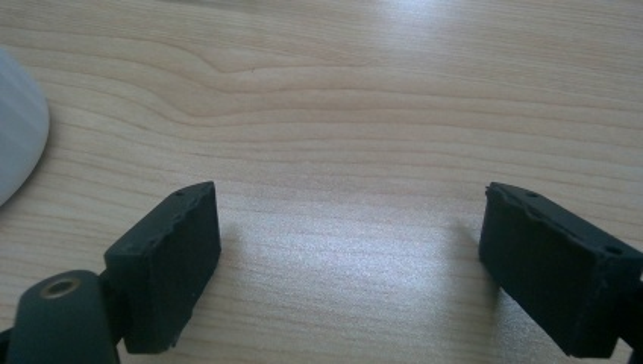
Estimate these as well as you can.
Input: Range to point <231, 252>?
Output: 10.3 cm
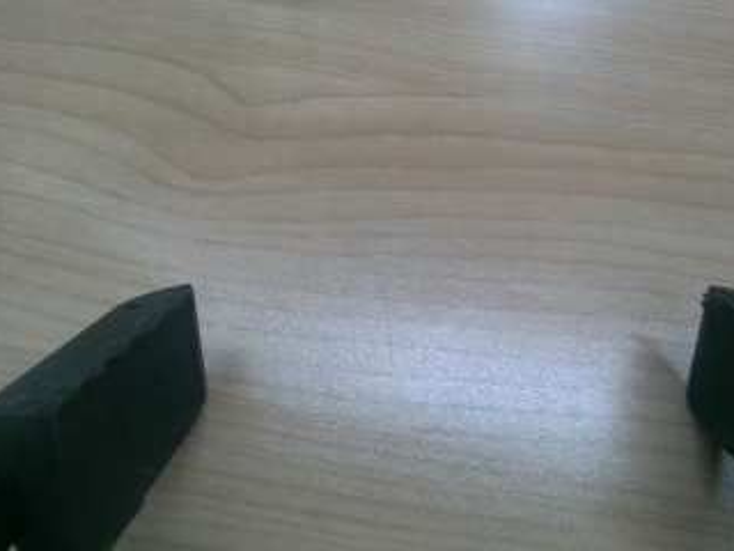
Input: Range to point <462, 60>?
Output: 13.7 cm
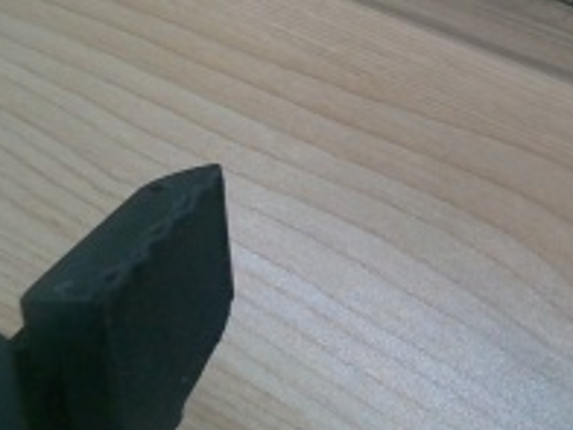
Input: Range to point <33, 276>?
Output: 17.5 cm
